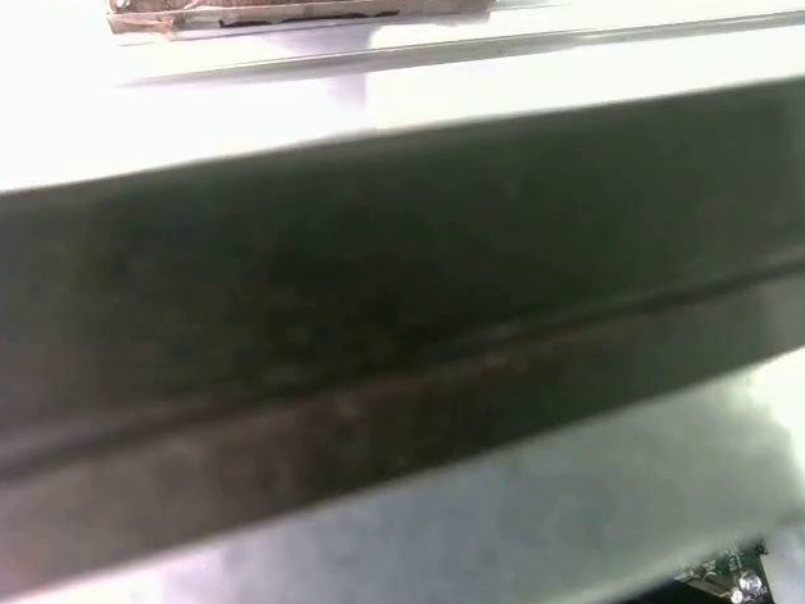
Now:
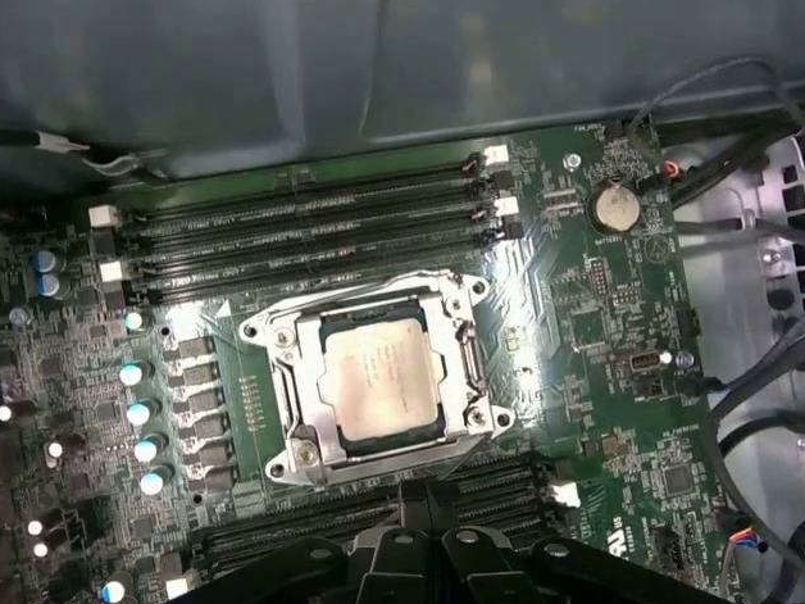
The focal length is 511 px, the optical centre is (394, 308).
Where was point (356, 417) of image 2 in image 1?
out of view
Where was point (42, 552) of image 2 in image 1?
out of view
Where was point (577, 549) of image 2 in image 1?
on the gripper
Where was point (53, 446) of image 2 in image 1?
out of view
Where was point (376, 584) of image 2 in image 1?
on the gripper
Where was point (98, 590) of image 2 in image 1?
out of view
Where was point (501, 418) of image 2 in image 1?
out of view
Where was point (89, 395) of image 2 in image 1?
out of view
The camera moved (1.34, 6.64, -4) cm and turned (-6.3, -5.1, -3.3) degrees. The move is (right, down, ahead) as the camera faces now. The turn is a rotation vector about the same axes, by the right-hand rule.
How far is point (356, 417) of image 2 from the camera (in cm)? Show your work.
In image 1: out of view, so can't triangulate
Depth ~ 19.8 cm
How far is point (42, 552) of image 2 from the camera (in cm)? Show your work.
In image 1: out of view, so can't triangulate
Depth ~ 17.7 cm
